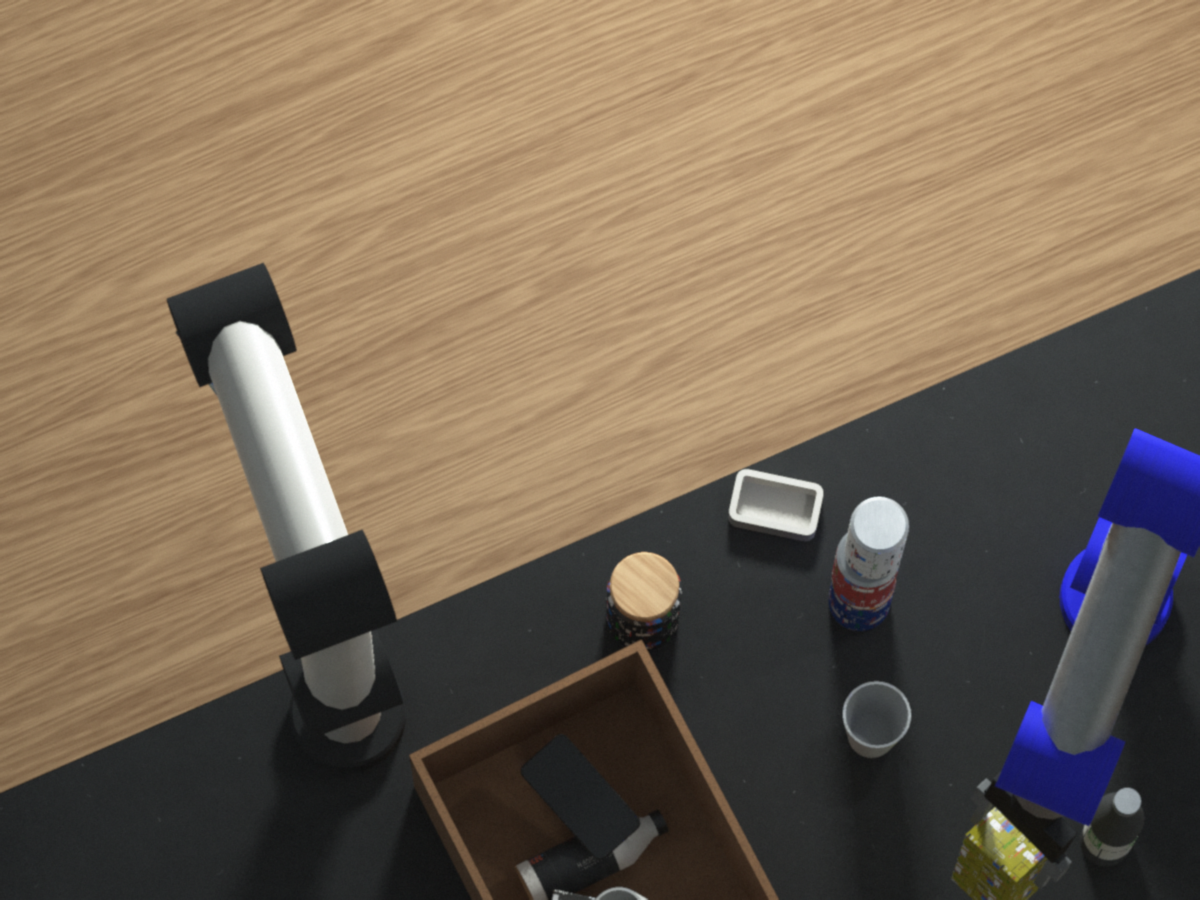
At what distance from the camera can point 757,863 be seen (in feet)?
17.412

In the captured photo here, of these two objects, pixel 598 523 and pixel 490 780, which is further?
pixel 598 523

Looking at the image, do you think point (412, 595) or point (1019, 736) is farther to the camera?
point (412, 595)

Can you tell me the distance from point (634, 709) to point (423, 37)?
157.9cm

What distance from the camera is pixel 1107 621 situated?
490.5 centimetres

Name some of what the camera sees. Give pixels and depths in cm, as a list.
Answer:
- bottle [580, 865]: 541.5 cm
- can [876, 537]: 523.7 cm

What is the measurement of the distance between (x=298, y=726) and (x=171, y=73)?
1571 millimetres

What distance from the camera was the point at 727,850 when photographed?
17.863 ft

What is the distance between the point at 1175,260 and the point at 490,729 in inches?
68.21

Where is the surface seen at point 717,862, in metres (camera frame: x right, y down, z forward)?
(0.138, 0.486, 5.477)

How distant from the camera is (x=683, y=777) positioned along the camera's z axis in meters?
5.505

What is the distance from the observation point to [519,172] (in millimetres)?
6725

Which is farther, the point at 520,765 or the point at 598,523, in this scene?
the point at 598,523

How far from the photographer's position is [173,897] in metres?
5.464

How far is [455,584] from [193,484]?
40.0 centimetres

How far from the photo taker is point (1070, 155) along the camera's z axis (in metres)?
6.737

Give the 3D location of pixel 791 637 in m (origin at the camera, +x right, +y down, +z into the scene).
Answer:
(0.229, 0.224, 5.557)

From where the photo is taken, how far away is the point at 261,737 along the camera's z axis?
551.9cm
